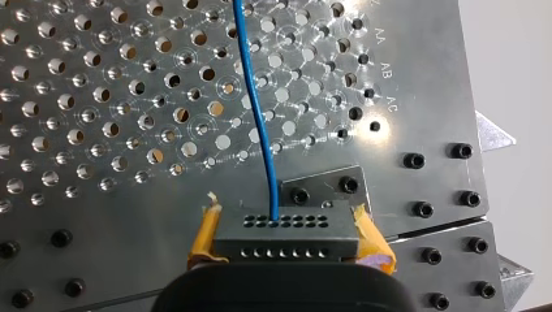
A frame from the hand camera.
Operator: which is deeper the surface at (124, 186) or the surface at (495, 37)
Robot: The surface at (495, 37).
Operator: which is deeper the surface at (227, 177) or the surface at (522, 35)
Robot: The surface at (522, 35).
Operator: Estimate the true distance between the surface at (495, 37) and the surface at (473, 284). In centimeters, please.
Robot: ~16.3 centimetres.
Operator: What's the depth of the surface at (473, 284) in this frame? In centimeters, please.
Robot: ~24.7 centimetres.
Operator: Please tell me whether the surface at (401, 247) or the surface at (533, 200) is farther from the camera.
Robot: The surface at (533, 200).
